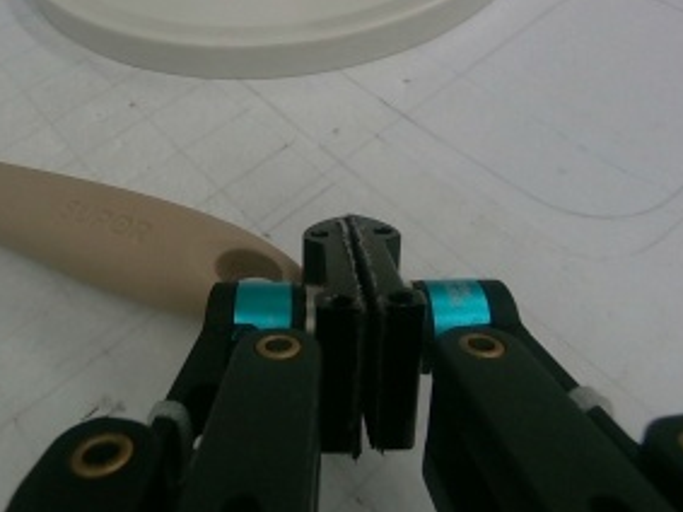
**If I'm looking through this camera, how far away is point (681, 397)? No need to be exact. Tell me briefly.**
The depth of point (681, 397) is 12 centimetres.

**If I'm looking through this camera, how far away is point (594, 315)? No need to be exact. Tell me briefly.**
The depth of point (594, 315) is 12 centimetres.

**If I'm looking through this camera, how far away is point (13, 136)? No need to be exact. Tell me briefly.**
The depth of point (13, 136) is 15 centimetres.

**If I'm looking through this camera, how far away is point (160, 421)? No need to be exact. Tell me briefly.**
The depth of point (160, 421) is 6 centimetres.

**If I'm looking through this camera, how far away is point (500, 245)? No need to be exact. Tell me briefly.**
The depth of point (500, 245) is 13 centimetres.

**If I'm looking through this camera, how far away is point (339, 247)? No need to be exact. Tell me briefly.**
The depth of point (339, 247) is 9 centimetres.

